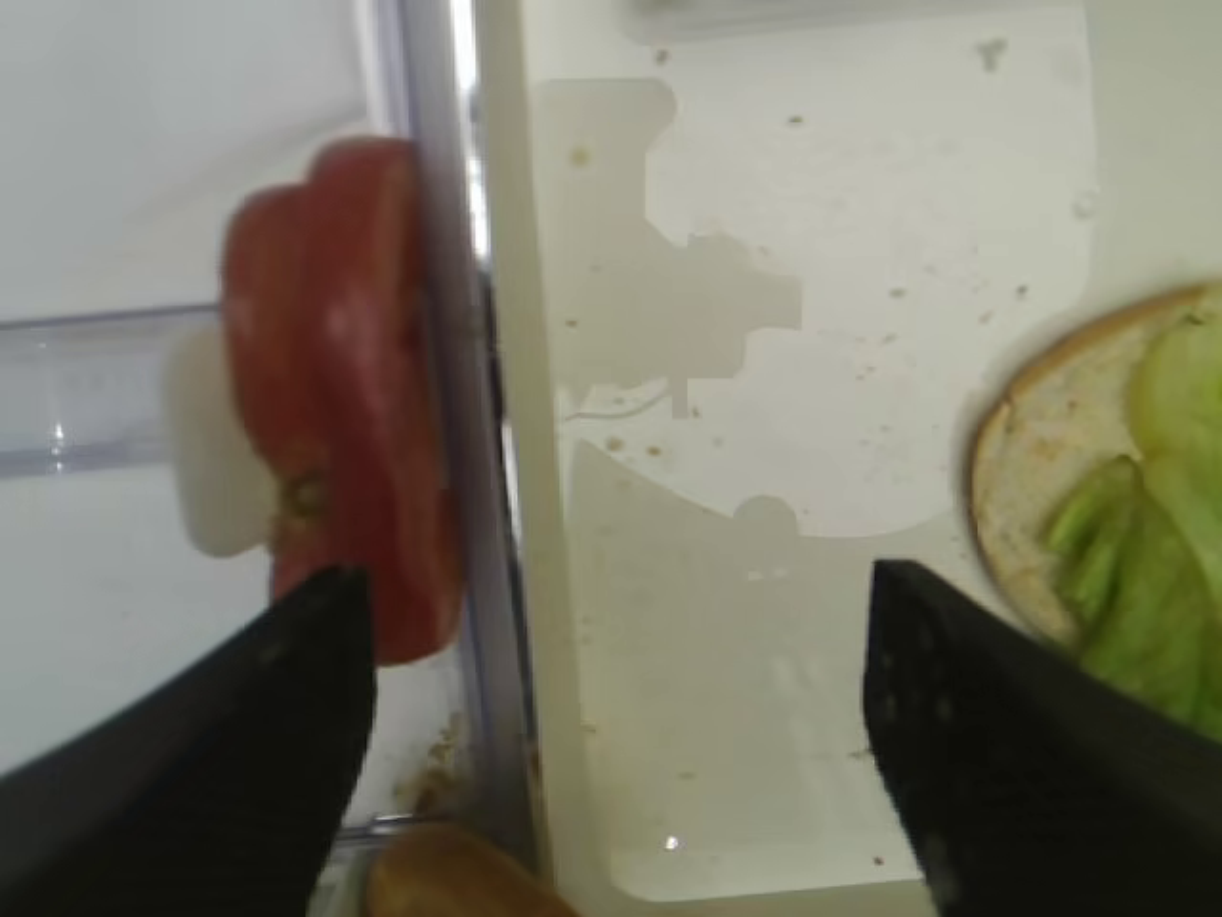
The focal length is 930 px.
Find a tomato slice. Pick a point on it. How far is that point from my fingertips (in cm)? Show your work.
Where the fingertips would meet: pixel (621, 630), depth ~ 12.1 cm
Tomato slice: pixel (363, 268), depth ~ 14.0 cm
Ahead = object depth - fingertip depth = 14.0 - 12.1 = 1.9 cm
Right of the fingertips ~ -3.8 cm
Down from the fingertips ~ -5.0 cm
Straight-line distance = sqrt(ahead**2 + right**2 + down**2) = sqrt(1.9**2 + (-3.8)**2 + (-5.0)**2) = 6.6 cm
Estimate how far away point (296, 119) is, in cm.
19.2
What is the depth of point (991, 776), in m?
0.086
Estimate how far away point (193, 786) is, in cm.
7.4
